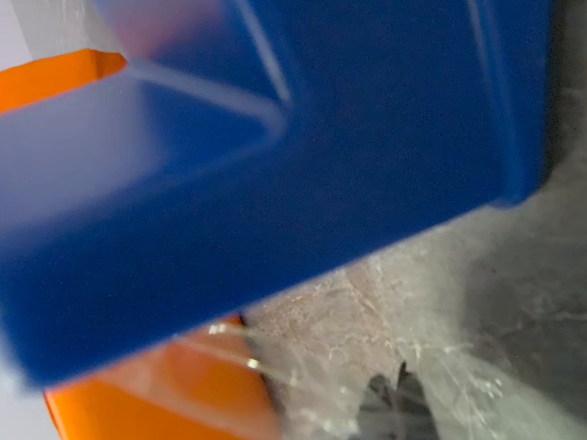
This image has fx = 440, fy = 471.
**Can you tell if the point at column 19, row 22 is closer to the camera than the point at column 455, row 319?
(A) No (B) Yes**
A

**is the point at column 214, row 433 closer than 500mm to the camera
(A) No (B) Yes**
B

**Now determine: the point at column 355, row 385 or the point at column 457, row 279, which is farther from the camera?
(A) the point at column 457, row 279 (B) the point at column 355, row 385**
B

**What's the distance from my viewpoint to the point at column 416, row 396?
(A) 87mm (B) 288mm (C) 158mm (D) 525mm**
A

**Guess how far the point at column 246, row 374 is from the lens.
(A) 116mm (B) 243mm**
B

